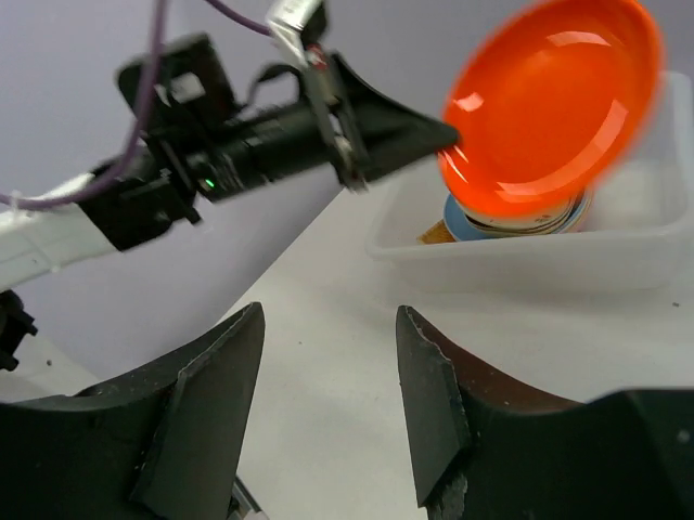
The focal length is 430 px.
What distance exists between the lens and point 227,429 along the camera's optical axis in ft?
0.344

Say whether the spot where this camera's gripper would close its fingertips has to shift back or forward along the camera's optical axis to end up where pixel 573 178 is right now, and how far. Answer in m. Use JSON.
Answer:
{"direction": "forward", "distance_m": 0.112}

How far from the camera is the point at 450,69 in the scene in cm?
77.6

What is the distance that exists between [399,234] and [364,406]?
0.261 metres

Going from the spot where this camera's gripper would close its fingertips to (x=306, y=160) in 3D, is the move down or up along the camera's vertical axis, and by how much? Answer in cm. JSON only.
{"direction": "up", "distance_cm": 9.9}

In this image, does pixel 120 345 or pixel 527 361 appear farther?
pixel 120 345

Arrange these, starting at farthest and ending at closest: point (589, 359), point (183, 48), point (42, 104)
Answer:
point (42, 104) → point (589, 359) → point (183, 48)

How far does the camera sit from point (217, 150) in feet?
1.049

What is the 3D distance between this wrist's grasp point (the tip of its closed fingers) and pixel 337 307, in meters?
0.604

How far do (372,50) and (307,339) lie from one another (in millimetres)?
592

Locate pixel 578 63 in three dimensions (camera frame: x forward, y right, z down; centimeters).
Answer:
(26.9, 14.8, -13.0)

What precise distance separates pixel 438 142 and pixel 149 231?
23.9 cm

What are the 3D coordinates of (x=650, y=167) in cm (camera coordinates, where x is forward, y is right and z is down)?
(61.0, 44.0, -14.4)

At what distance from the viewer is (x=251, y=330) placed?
0.424ft

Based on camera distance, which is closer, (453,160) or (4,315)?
(453,160)

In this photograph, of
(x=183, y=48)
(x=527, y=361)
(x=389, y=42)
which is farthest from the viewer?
(x=389, y=42)

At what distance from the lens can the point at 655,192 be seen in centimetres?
57.7

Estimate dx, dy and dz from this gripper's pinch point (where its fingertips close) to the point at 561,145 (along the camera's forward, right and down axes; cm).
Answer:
(12.2, 14.4, -9.5)

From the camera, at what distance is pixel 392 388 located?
583 mm

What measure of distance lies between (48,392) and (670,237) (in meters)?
0.651

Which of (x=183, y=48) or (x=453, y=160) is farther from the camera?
(x=453, y=160)

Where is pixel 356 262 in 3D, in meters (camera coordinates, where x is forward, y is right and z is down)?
(0.811, 0.017, -0.007)

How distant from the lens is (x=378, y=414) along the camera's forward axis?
22.25 inches

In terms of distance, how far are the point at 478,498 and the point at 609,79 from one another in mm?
277

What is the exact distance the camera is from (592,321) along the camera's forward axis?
0.506 metres

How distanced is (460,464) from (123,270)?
0.863 m

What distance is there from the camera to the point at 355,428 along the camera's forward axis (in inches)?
22.39
